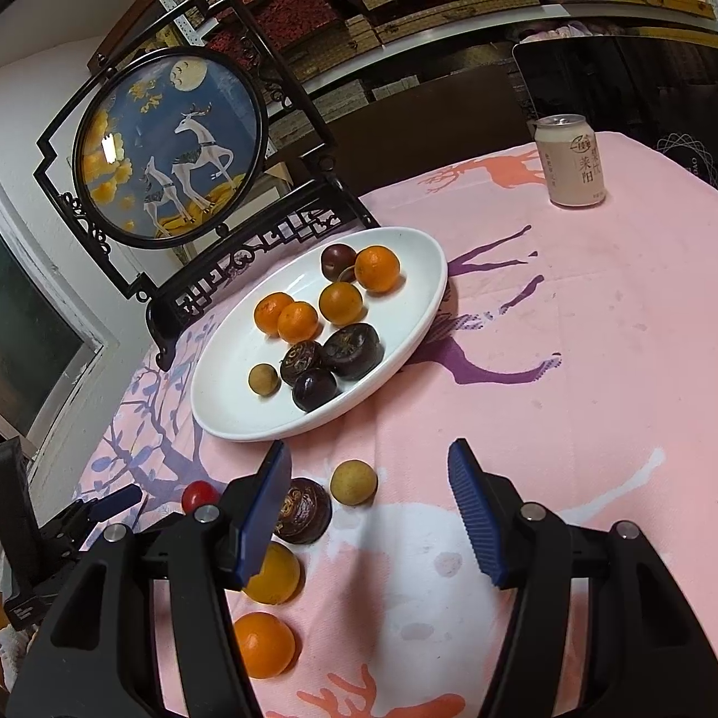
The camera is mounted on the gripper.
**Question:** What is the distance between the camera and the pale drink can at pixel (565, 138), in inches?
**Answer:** The camera is 8.8in from the pale drink can at pixel (565, 138).

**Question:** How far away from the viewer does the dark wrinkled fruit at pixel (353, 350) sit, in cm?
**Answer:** Looks like 22.5cm.

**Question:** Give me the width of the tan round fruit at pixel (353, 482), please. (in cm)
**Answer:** I'd estimate 2.4cm.

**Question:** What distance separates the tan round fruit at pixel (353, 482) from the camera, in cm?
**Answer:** Its depth is about 17.0cm.

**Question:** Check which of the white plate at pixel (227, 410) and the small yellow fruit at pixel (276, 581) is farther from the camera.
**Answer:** The white plate, it's more distant.

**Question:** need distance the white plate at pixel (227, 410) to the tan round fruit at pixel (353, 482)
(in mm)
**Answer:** Approximately 159mm.

